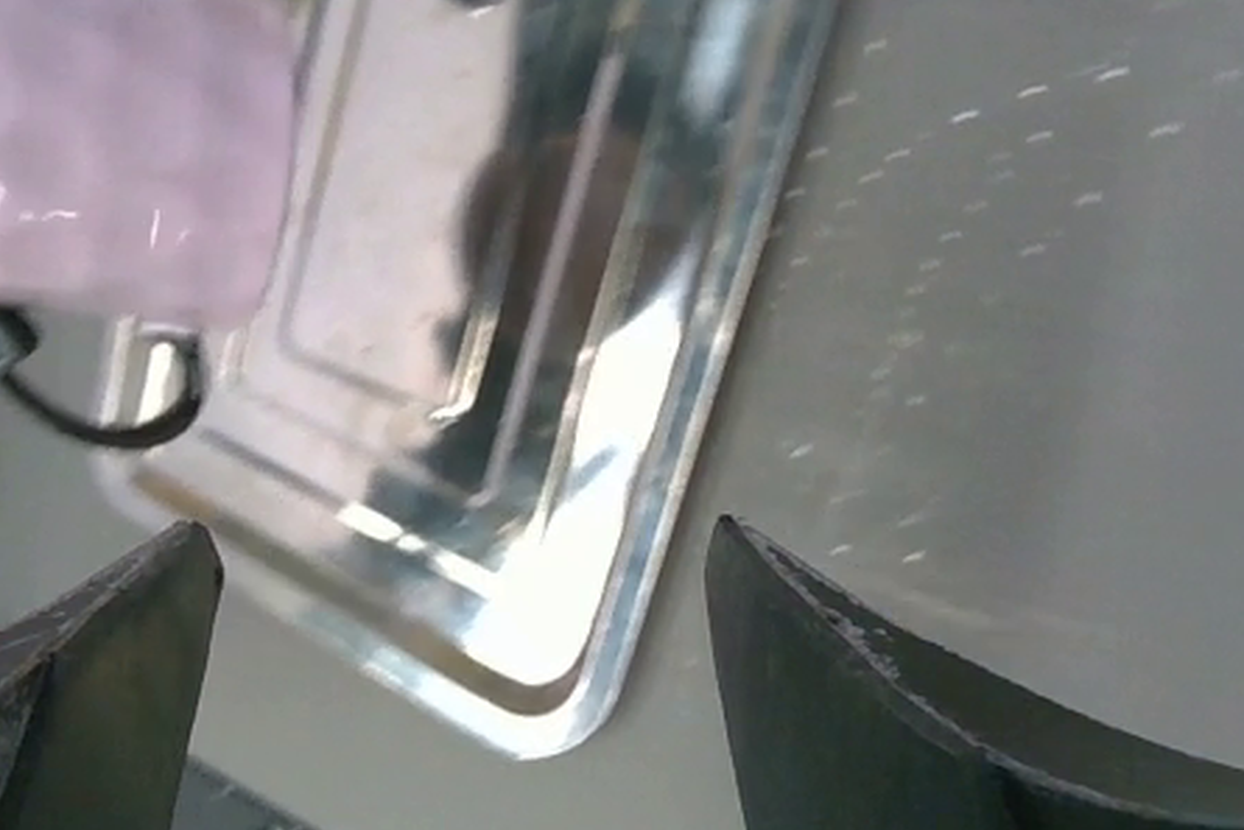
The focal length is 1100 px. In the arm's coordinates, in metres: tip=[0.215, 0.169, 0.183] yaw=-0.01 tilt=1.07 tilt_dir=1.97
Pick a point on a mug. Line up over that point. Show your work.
Mug: at (85, 124)
Spot straight below the gripper: (849, 510)
Offset right in the image ≈ -0.119 m
Offset up in the image ≈ 0.085 m
Image right, in the arm's axes = (cos(yaw), sin(yaw)) = (cos(-0.01), sin(-0.01)) = (1.000, -0.010)
Image up, in the arm's axes = (-sin(yaw), cos(yaw)) = (0.010, 1.000)
Move = offset right * image right + offset up * image up = -0.119 * (1.000, -0.010) + 0.085 * (0.010, 1.000) = (-0.118, 0.086) m
Target = tip + move = (0.215, 0.169) + (-0.118, 0.086) = (0.097, 0.255) m
Distance to move = sqrt((-0.118)^2 + 0.086^2) = 0.146 m
Lined up already (within 0.02 m)? 0.146 >= 0.02, so no
